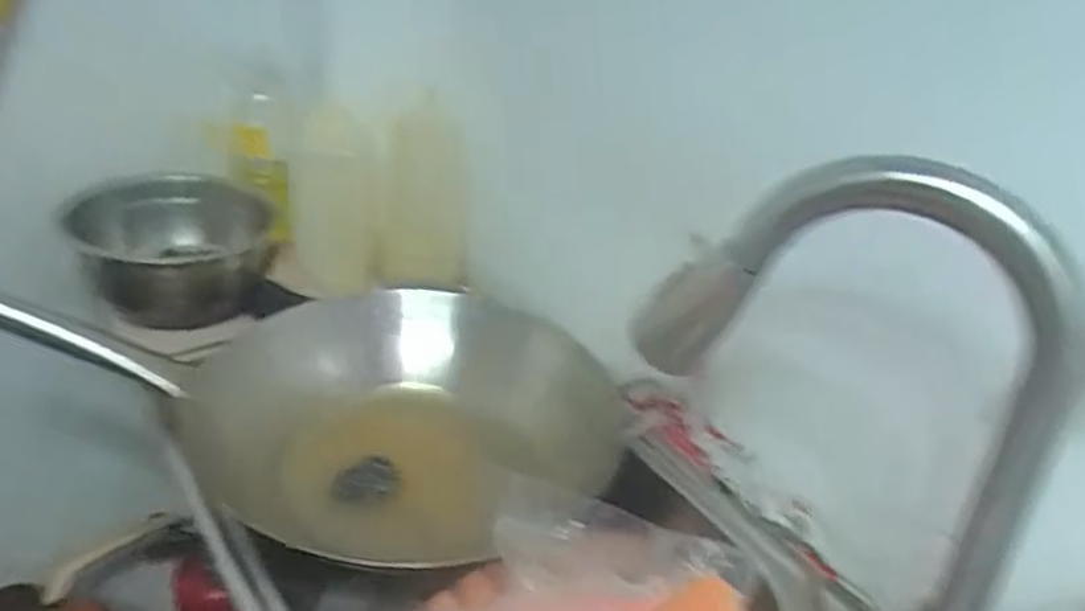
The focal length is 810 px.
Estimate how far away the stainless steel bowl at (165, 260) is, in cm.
85.5
